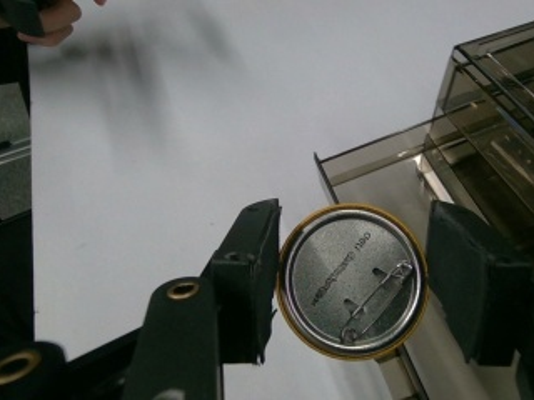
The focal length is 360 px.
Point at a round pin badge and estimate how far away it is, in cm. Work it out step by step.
Position in the image: (351, 282)
Endpoints: (352, 205), (352, 359)
Span in the image = 359 - 205 = 154 px
True span: about 3.6 cm
Distance = focal length * true span / span in the image = 360 * 3.6 / 154 = 8.4 cm
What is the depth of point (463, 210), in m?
0.092
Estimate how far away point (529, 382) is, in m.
0.064
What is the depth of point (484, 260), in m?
0.069
